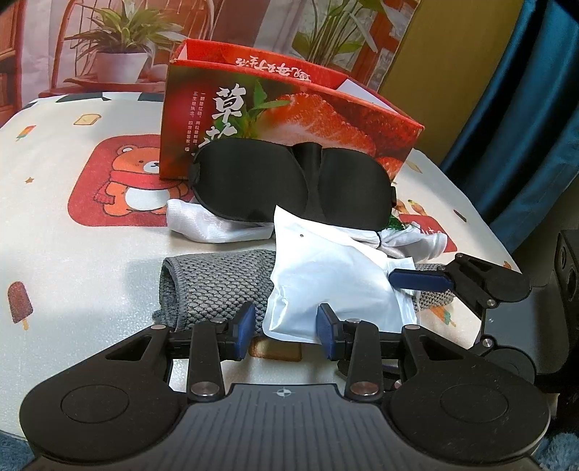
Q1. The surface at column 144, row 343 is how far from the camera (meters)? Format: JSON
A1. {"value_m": 0.083}

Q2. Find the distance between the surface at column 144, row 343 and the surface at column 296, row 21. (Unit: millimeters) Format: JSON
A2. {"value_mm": 739}

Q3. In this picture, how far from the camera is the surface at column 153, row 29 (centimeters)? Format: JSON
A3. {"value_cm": 43.8}

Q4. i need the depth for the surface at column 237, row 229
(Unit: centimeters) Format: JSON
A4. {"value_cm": 22.5}

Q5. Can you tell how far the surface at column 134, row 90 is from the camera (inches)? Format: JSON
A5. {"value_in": 21.3}

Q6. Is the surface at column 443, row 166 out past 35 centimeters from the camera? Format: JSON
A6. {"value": true}

